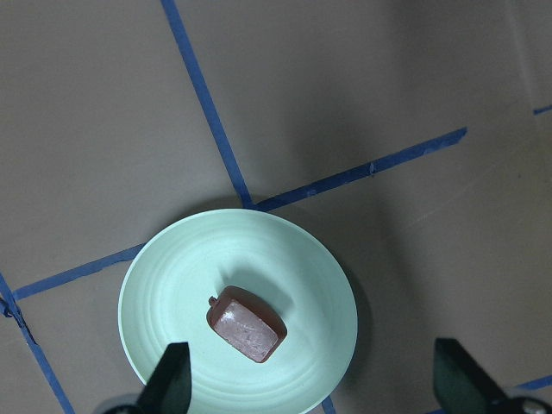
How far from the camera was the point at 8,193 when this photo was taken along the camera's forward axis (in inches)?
13.58

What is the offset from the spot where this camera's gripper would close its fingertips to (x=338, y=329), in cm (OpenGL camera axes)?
(3.8, -4.4, -17.8)

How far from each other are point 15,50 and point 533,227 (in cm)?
44.6

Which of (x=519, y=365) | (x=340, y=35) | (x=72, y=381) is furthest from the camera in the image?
(x=72, y=381)

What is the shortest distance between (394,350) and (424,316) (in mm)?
41

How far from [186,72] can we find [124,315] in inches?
8.15

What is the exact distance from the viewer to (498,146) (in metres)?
0.318

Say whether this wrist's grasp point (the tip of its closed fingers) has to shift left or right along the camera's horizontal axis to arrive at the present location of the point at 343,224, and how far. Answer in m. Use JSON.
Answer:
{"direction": "right", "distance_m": 0.042}

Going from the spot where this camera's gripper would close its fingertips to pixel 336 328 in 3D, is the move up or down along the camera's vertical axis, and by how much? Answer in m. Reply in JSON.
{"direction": "down", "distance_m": 0.044}

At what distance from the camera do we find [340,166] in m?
0.327

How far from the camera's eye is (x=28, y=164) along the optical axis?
33.9 cm

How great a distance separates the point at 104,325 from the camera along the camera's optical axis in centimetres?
36.7

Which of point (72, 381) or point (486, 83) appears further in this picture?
point (72, 381)

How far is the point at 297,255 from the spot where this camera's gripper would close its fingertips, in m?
0.174

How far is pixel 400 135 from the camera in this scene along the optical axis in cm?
32.0

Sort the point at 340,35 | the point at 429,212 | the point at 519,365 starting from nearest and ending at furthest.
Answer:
1. the point at 340,35
2. the point at 429,212
3. the point at 519,365

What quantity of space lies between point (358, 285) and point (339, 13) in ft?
0.724

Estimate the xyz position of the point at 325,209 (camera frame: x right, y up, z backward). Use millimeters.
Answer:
(39, -1, -334)

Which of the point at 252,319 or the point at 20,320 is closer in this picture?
the point at 252,319

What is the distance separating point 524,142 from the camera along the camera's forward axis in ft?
1.037

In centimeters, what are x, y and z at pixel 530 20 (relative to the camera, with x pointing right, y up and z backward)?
(18.9, 14.1, -29.8)

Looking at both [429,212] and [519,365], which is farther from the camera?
[519,365]

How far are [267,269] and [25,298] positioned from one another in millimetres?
226

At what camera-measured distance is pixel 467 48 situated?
304 millimetres

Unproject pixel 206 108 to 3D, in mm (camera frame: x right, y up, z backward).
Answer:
(-58, 81, -323)

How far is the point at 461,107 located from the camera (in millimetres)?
313

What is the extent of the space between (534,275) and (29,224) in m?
0.437
